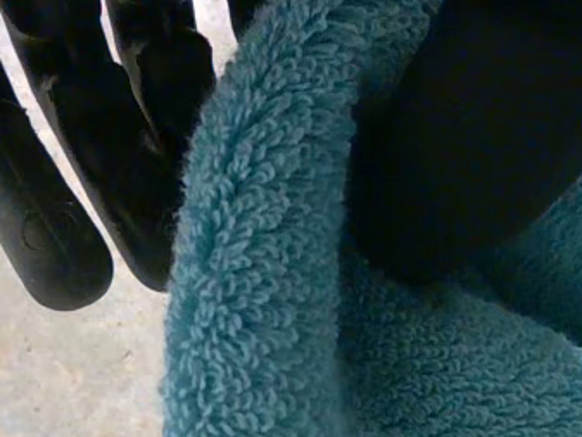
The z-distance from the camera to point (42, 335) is 0.671 m.
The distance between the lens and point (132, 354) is 0.681 m.
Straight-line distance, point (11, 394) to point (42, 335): 0.066 m.
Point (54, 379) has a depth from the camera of 0.657 m.
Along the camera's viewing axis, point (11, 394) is 0.643 m out.
